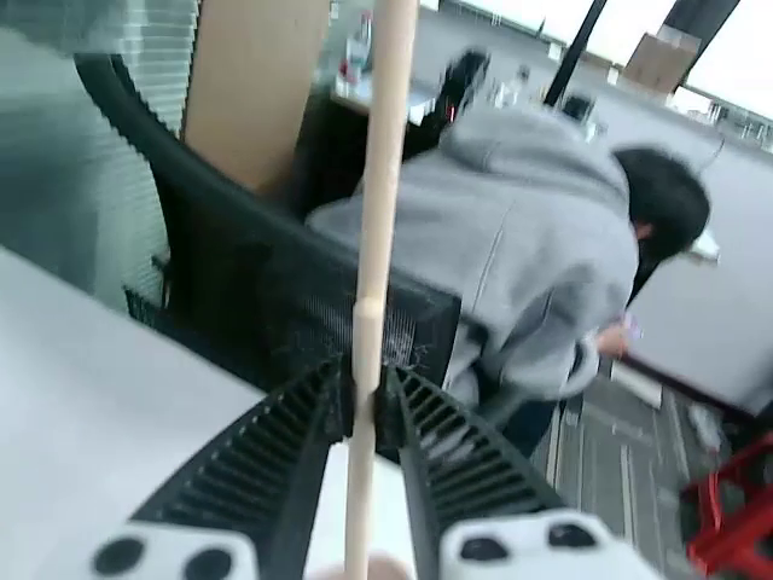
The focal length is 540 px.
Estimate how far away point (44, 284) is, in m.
0.526
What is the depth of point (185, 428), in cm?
44.7
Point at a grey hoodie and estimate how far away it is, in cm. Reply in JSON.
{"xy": [511, 218], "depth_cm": 72.5}
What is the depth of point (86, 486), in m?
0.381
